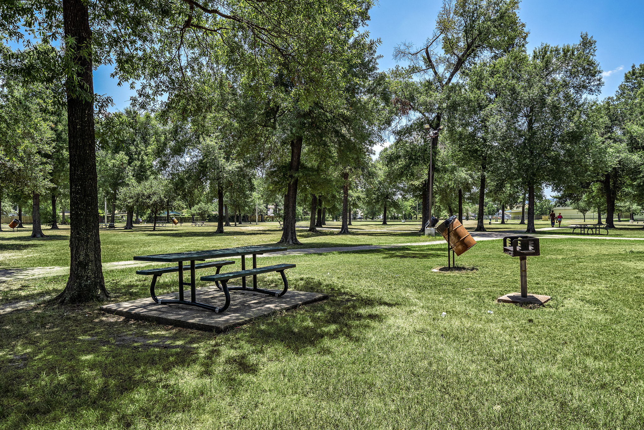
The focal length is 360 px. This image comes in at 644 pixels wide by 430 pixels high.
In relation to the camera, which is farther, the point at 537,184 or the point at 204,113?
the point at 537,184

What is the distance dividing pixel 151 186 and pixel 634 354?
140ft

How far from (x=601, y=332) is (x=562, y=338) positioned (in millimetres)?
634

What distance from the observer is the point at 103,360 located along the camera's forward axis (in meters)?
3.79

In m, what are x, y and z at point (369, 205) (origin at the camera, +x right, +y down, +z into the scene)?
(6.40, -1.27, 48.56)

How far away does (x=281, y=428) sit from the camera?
255 centimetres

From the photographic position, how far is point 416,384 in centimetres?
318

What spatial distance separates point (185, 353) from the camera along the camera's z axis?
3.96m

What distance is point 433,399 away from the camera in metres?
2.93

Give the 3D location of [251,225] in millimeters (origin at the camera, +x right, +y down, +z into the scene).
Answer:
(-12552, 1837, 64000)

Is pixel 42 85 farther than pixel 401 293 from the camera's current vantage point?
Yes

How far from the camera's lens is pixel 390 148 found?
89.7 ft

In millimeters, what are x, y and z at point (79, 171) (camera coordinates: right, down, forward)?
(-4351, -772, 6477)

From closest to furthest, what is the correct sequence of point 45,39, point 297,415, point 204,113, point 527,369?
point 297,415 → point 527,369 → point 45,39 → point 204,113

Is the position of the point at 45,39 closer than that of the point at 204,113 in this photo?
Yes

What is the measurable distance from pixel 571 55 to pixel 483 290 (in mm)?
31193

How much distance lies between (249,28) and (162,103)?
2972mm

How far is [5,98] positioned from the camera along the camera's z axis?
1066 centimetres

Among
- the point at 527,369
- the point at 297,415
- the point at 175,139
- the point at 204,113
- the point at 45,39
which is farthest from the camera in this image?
the point at 175,139

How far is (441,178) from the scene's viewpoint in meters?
27.1

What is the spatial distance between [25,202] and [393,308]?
130ft

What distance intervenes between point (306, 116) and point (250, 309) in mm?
12975

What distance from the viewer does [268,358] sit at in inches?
150
